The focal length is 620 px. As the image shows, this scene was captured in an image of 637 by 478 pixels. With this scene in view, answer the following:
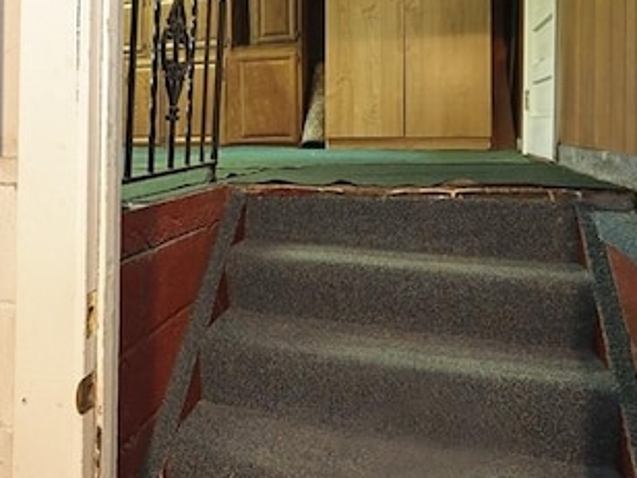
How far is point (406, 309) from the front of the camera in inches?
71.8

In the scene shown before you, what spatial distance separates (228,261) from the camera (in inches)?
73.5

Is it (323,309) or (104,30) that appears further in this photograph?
(323,309)

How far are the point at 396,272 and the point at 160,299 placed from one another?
0.69 metres

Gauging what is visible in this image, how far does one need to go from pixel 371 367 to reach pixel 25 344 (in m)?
0.92

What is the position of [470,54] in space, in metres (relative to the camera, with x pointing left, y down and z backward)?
(-0.97, -1.24, -4.34)

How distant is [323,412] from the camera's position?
1.62 m

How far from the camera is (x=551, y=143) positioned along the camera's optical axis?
10.8ft

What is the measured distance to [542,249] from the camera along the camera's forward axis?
1.99 meters

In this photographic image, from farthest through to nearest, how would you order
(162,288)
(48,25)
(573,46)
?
(573,46)
(162,288)
(48,25)

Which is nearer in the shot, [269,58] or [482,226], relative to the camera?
[482,226]

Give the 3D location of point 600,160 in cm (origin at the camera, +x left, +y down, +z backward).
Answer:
(-94, -29, -239)

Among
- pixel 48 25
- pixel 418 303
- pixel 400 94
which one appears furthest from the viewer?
pixel 400 94

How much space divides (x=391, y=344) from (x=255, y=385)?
37cm

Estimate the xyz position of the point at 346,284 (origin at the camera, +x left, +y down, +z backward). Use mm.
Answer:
(-64, 124, -1840)

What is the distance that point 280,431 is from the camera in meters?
1.56

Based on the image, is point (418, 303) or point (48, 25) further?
point (418, 303)

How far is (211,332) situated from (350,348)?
0.36m

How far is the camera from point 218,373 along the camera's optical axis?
1.64m

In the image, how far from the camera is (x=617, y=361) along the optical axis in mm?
1585

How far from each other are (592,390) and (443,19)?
3358mm

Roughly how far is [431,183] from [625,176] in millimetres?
542

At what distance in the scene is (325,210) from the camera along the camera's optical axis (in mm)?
2071
